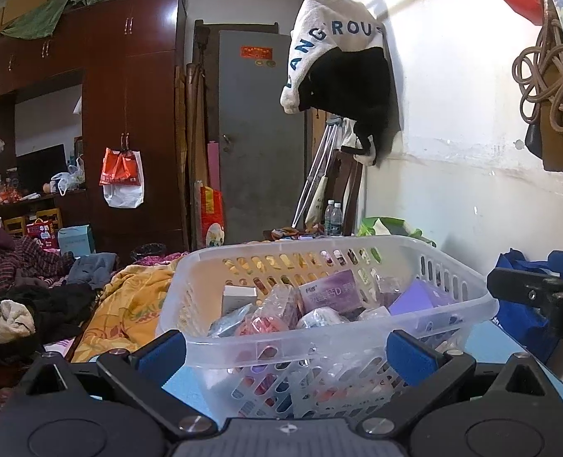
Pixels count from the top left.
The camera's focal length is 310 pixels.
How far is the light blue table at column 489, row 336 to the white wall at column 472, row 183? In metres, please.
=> About 0.65 m, straight-line.
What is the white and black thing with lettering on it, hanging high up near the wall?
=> A piece of clothing
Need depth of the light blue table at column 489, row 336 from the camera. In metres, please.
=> Roughly 0.35 m.
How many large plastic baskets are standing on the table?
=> One
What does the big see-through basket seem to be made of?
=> Plastic
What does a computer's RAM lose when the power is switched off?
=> The data stored in it
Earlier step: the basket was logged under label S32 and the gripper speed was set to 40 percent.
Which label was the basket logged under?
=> The basket was logged under label S32.
